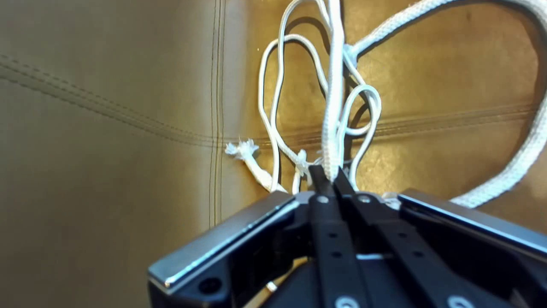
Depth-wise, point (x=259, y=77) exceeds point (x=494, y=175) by 79 millimeters.
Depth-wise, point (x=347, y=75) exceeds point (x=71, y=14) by 122 millimeters.
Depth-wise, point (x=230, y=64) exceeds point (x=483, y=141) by 70 millimeters.
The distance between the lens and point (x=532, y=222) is 283 millimeters.
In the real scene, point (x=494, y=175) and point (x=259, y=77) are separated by 268 millimeters, point to point.
